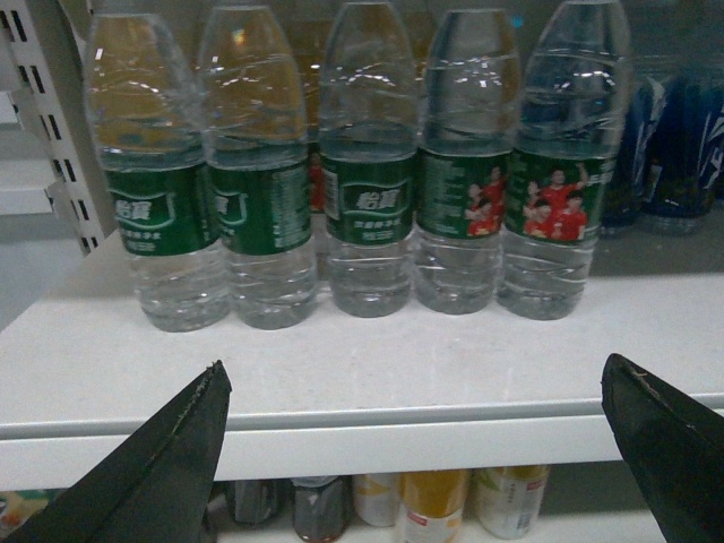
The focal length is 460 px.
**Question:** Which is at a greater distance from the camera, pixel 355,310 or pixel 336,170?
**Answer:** pixel 355,310

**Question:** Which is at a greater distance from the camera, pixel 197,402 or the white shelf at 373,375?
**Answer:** the white shelf at 373,375

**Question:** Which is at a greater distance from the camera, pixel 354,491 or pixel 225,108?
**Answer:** pixel 354,491

